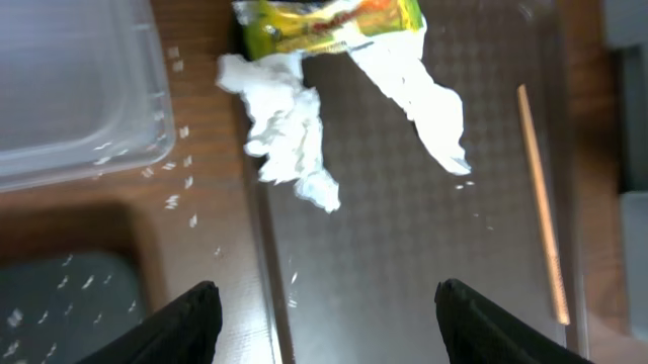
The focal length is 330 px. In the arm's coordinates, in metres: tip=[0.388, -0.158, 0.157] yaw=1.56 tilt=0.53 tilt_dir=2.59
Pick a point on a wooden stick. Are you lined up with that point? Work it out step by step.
Wooden stick: pixel (550, 244)
Going straight down, the gripper lands at: (263, 224)
Error right in the picture ≈ 0.280 m
Error up in the picture ≈ -0.027 m
Picture right, in the arm's axes = (cos(yaw), sin(yaw)) = (cos(1.56), sin(1.56)) = (0.011, 1.000)
Picture up, in the arm's axes = (-sin(yaw), cos(yaw)) = (-1.000, 0.011)
Move = error right × picture right + error up × picture up = 0.280 × (0.011, 1.000) + (-0.027) × (-1.000, 0.011) = (0.030, 0.280) m
Goal = tip + move = (0.388, -0.158) + (0.030, 0.280) = (0.418, 0.122) m
Length of the move = √(0.030² + 0.280²) = 0.282 m
Lined up (within 0.02 m)? 0.282 ≥ 0.02, so no
